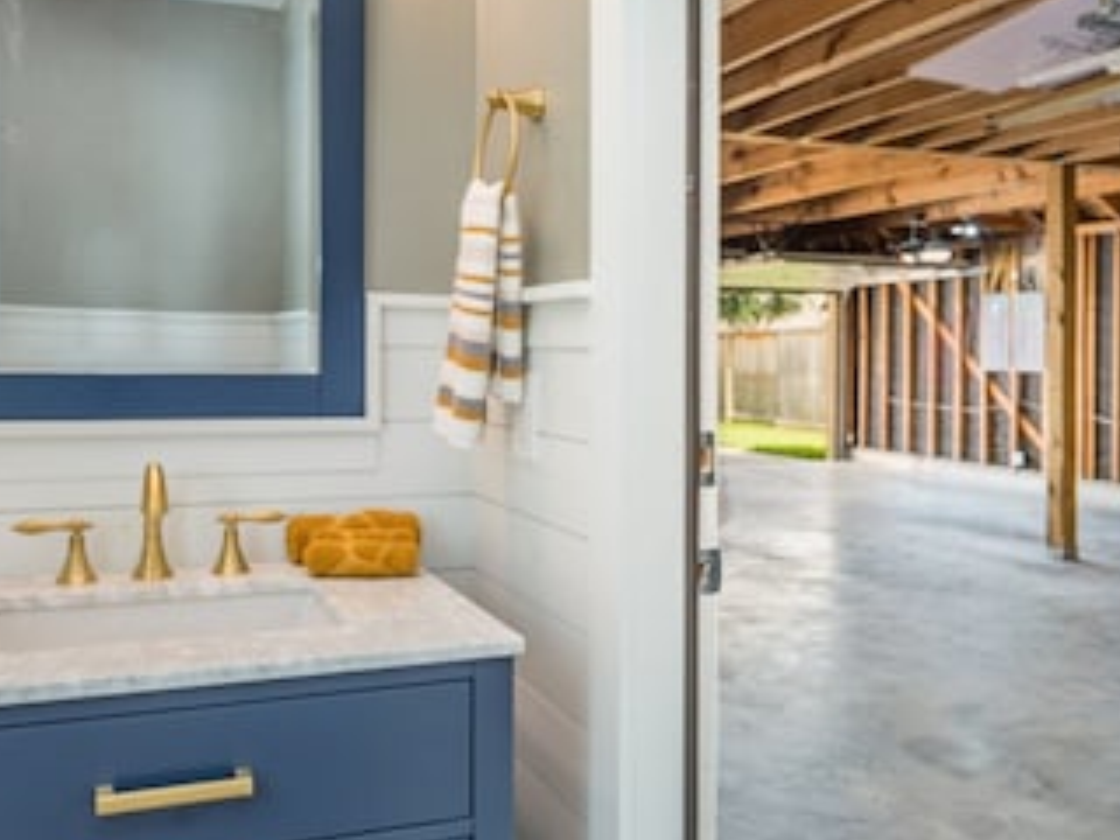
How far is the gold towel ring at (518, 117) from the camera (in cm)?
169.6
